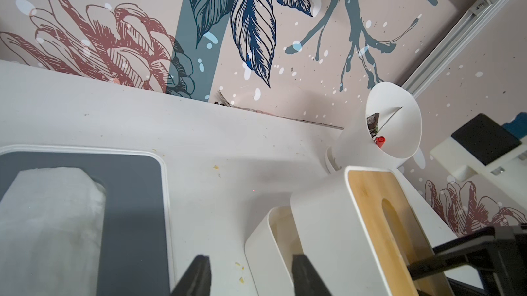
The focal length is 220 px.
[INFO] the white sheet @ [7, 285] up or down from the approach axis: Down.
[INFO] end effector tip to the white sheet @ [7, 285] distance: 19.3 cm.
